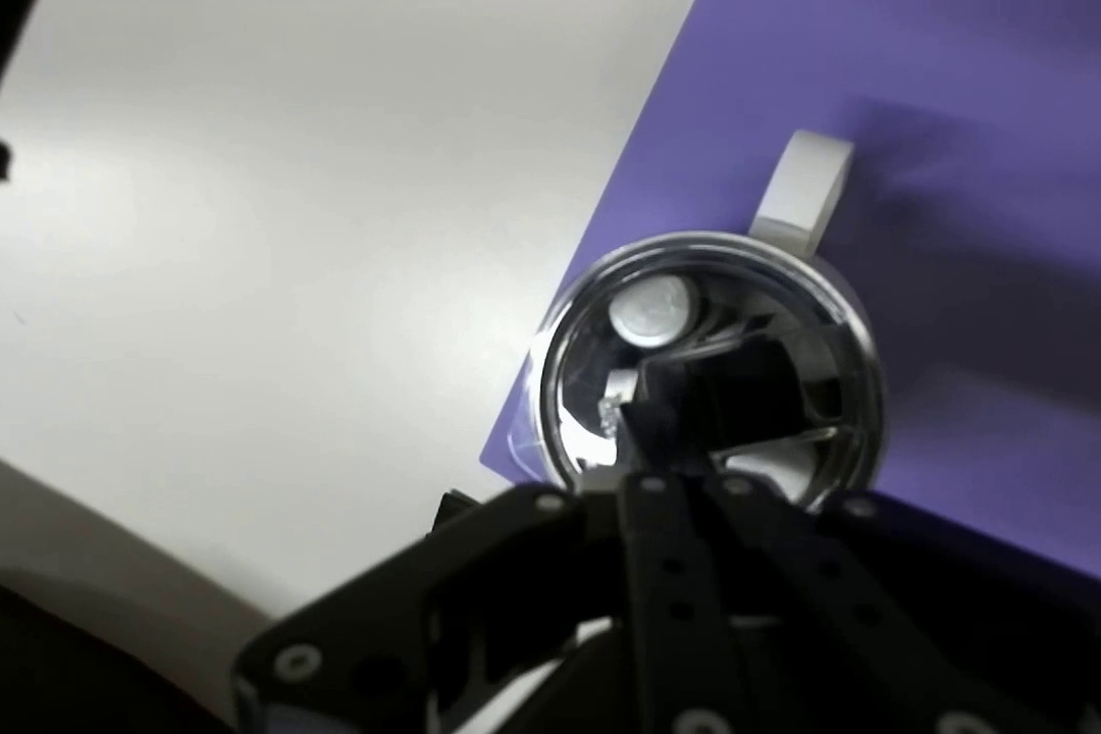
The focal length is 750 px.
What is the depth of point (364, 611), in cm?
9.5
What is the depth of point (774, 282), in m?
0.172
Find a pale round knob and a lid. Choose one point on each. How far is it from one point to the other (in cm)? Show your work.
Pale round knob: at (652, 312), depth ≈ 18.5 cm
Lid: at (729, 267), depth ≈ 17.6 cm
Offset in the image plane ≈ 1.9 cm
Depth offset = 18.5 − 17.6 = 0.9 cm
Distance = √(offset in the image plane² + depth offset²) = √(1.9² + 0.9²) = 2.1 cm
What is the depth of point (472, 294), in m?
0.314
